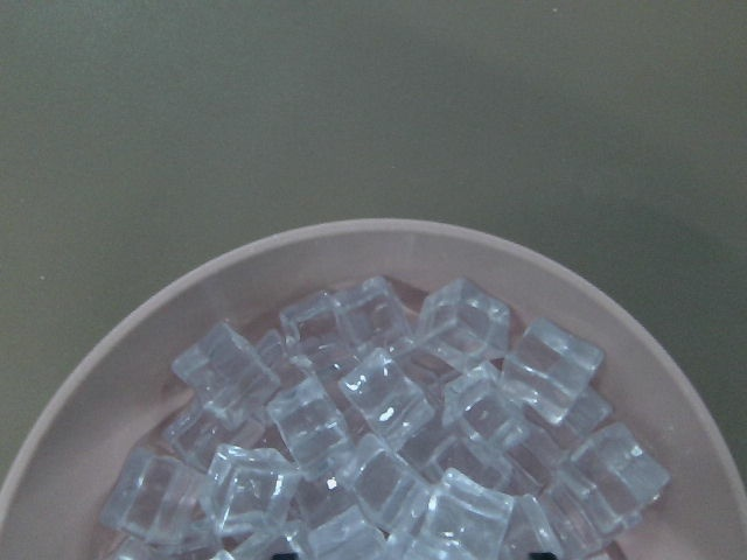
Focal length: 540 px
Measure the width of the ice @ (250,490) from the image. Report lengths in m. The ice @ (250,490): about 0.027 m.
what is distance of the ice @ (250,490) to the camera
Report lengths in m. The camera is 0.175 m from the ice @ (250,490).
